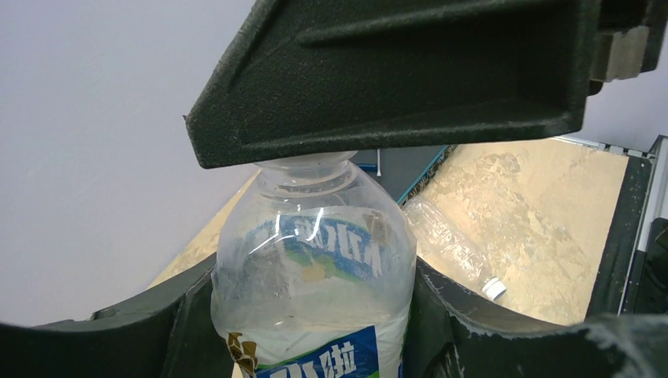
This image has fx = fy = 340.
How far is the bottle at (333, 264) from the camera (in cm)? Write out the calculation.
Real size ≈ 5.9 cm
Opposite edges: (216, 264), (414, 264)
Size in the image = 414 - 216 = 198 px
Depth = focal length × real size / size in the image = 340 × 5.9 / 198 = 10.1 cm
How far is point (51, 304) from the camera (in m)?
0.563
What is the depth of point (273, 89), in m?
0.074
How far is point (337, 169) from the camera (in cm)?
9.6
